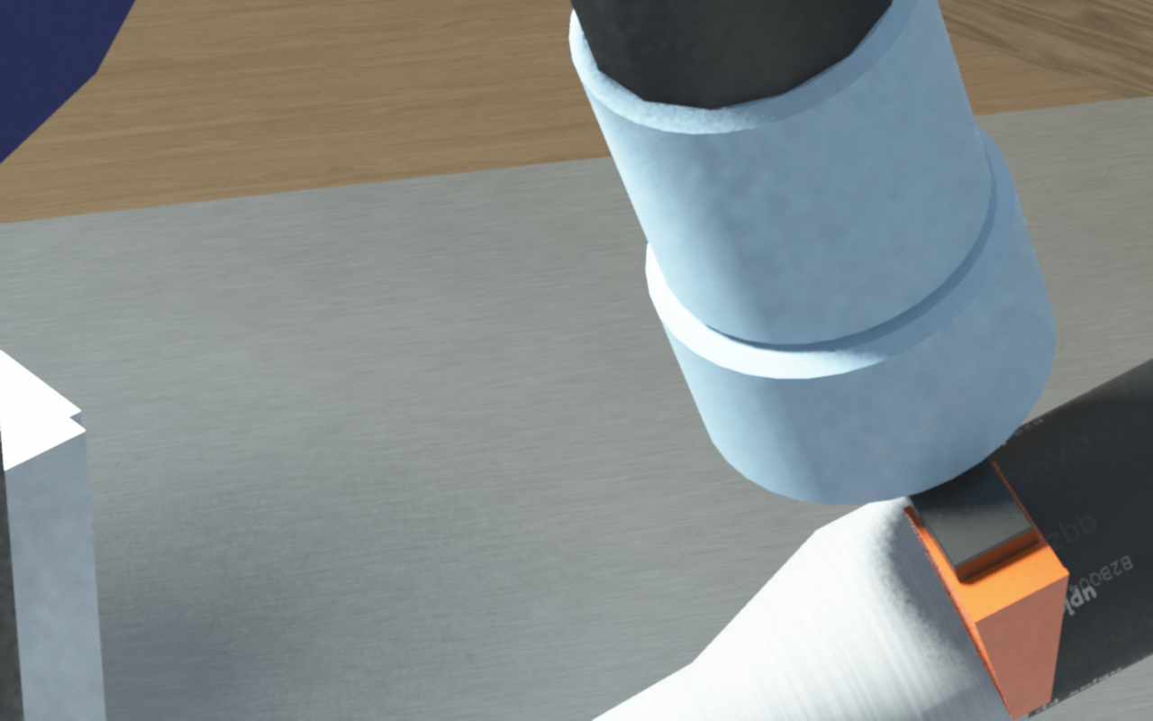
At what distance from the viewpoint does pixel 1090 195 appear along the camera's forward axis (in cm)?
143.4

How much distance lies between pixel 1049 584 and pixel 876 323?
67 mm

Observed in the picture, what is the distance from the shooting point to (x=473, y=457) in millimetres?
1301

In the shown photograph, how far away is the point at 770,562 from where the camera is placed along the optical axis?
1259 mm

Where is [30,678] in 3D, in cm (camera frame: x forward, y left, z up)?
(78.7, 10.9, -6.3)

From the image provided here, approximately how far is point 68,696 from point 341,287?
0.589m

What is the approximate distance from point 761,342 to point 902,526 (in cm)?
10.8

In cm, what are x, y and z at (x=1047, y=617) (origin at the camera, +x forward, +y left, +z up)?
(82.0, -9.8, -5.3)

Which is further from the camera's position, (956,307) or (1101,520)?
(1101,520)

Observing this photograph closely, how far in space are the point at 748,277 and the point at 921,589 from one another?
0.131 meters

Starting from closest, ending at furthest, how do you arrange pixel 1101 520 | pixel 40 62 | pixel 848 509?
pixel 40 62 → pixel 1101 520 → pixel 848 509

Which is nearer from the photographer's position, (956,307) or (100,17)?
(100,17)

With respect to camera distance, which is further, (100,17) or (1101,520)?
(1101,520)

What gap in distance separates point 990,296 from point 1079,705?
438 mm

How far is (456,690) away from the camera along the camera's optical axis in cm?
120.6

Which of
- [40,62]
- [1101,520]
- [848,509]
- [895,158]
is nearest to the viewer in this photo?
[40,62]

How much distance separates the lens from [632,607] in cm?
124.0

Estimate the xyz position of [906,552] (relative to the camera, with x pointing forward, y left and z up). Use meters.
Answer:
(0.879, -0.073, -0.043)

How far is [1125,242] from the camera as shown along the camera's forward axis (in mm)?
1409

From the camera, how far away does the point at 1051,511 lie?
87.7 centimetres

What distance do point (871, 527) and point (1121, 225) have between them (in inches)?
21.75

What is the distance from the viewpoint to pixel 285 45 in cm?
319.3

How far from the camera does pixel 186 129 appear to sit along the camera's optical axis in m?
3.090
